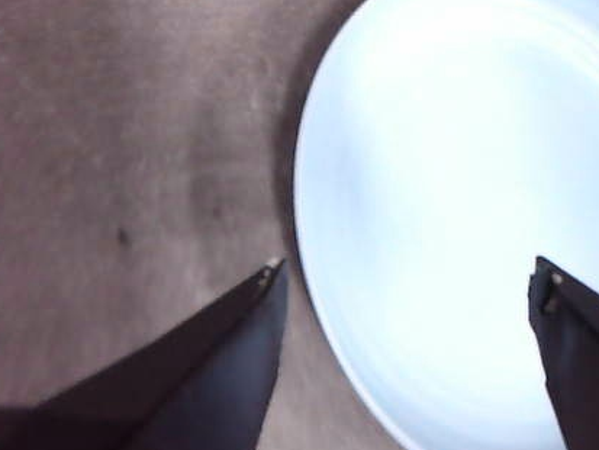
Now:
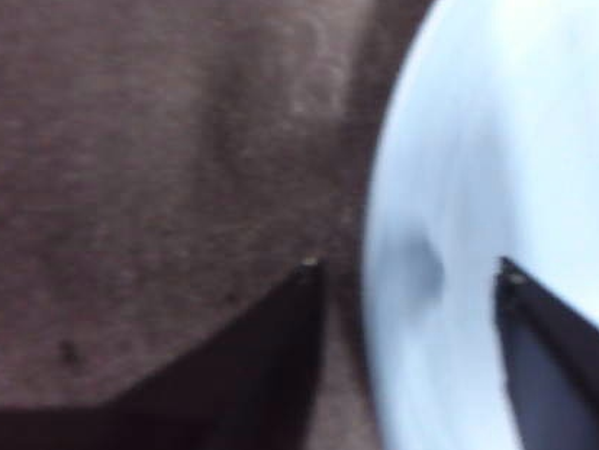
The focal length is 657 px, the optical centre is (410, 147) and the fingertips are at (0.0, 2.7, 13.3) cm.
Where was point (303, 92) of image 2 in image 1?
[259, 96]
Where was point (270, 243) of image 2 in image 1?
[239, 179]
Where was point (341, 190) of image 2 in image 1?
[282, 153]
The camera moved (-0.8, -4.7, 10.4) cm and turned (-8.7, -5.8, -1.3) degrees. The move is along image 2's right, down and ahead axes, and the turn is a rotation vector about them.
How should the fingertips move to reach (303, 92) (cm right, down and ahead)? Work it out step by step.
Match in image 1: (259, 96)
Lens distortion: small
Corrected for the turn = (259, 96) rotated by (8.7, 5.8, 1.3) degrees = (327, -7)
Parallax in y = -7 − 92 = -99 px
Pixels from centre = -7 − 147 = -154 px
Depth = (focal length × move down − pixels from centre × move ahead) ÷ parallax = (657 × (-4.7) − (-154) × 10.4) ÷ (-99) = (-3087.9 − (-1601.6)) ÷ (-99) = -1486.3 ÷ (-99) = 15.0 cm
Right of the camera = (x − centre x) × depth ÷ focal length = (303 − 410) × 15.0 ÷ 657 = -2.4 cm
Down from the camera = (y − centre y) × depth ÷ focal length = (92 − 147) × 15.0 ÷ 657 = -1.3 cm
From the fingertips = (right, down, depth) − fingertips = (-2.4, -1.3, 15.0) − (0.0, 2.7, 13.3) = (-2.4, -4.0, 1.7) cm
If I closed now, would that point be between the fingertips? no
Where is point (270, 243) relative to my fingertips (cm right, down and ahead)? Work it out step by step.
Match in image 1: (239, 179)
Lens distortion: small
Corrected for the turn = (239, 179) rotated by (8.7, 5.8, 1.3) degrees = (308, 76)
Parallax in y = 76 − 243 = -167 px
Pixels from centre = 76 − 147 = -71 px
Depth = (focal length × move down − pixels from centre × move ahead) ÷ parallax = (657 × (-4.7) − (-71) × 10.4) ÷ (-167) = (-3087.9 − (-738.4)) ÷ (-167) = -2349.5 ÷ (-167) = 14.1 cm
Right of the camera = (x − centre x) × depth ÷ focal length = (270 − 410) × 14.1 ÷ 657 = -3.0 cm
Down from the camera = (y − centre y) × depth ÷ focal length = (243 − 147) × 14.1 ÷ 657 = 2.1 cm
From the fingertips = (right, down, depth) − fingertips = (-3.0, 2.1, 14.1) − (0.0, 2.7, 13.3) = (-3.0, -0.6, 0.8) cm
If I closed now, would that point be between the fingertips? maybe
